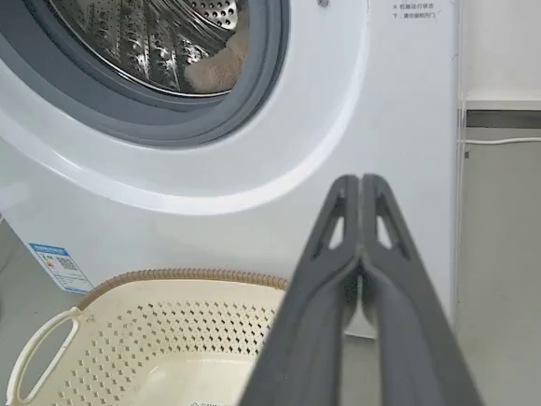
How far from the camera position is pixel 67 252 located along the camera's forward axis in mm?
704

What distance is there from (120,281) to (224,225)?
0.166 meters

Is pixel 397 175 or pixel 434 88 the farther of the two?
pixel 397 175

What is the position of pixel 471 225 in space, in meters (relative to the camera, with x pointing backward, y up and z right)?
(-0.714, -0.038, 0.326)

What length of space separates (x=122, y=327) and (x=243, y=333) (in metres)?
0.154

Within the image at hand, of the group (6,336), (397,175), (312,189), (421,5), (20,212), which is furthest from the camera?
(6,336)

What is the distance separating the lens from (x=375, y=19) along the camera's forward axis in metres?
0.307

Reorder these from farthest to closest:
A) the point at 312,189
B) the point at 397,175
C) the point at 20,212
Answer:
the point at 20,212 → the point at 312,189 → the point at 397,175

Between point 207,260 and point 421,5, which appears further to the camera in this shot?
point 207,260

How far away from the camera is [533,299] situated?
60.2cm

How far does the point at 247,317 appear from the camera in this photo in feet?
1.966

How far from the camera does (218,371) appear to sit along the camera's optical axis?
0.650 m

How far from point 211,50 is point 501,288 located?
1.885 ft

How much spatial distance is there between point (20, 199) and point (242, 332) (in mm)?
337

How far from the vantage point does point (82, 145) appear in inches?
21.92

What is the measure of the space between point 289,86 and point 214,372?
1.387ft

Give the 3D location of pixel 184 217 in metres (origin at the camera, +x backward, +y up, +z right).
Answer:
(-0.547, -0.015, -0.097)

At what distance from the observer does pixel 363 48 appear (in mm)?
333

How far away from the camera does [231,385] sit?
62.4 cm

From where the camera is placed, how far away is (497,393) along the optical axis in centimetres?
52.8

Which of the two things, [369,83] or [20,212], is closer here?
[369,83]

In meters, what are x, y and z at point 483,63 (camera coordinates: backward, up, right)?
(-0.809, 0.269, 0.405)

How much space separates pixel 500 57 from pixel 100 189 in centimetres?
71.2
